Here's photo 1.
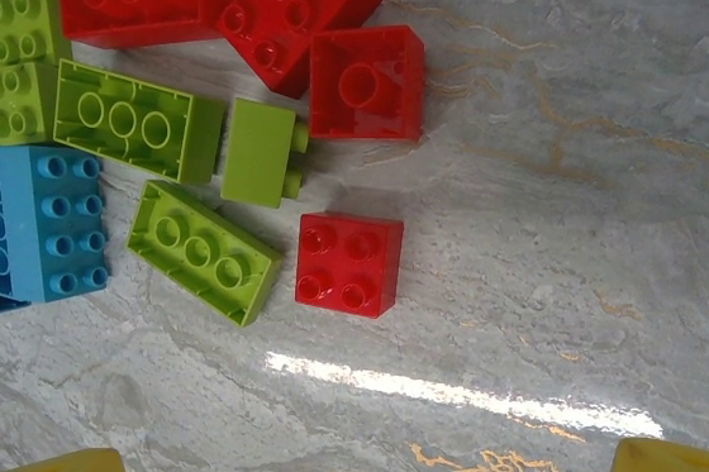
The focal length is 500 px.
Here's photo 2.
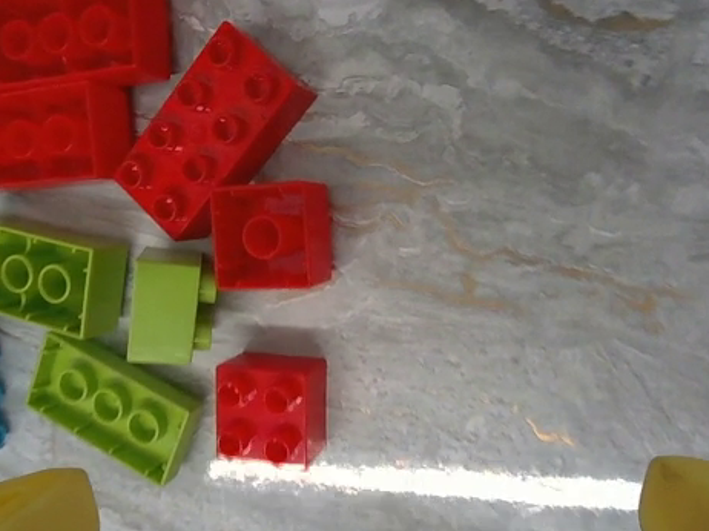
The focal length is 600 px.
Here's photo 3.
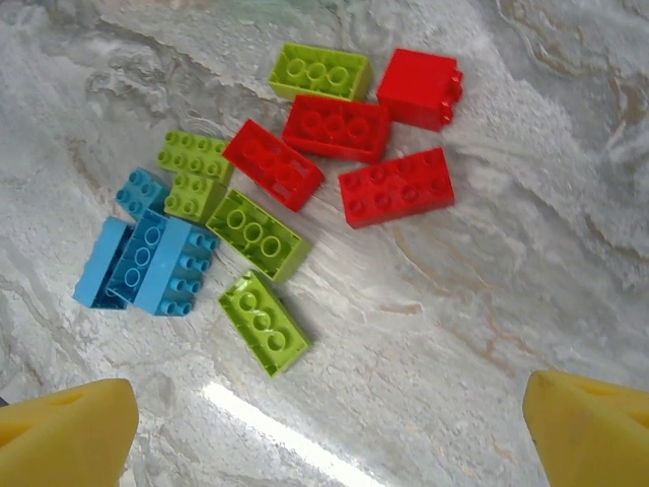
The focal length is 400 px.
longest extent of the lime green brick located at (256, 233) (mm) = 68
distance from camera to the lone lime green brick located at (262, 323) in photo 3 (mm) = 254
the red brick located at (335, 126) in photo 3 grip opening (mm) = 36
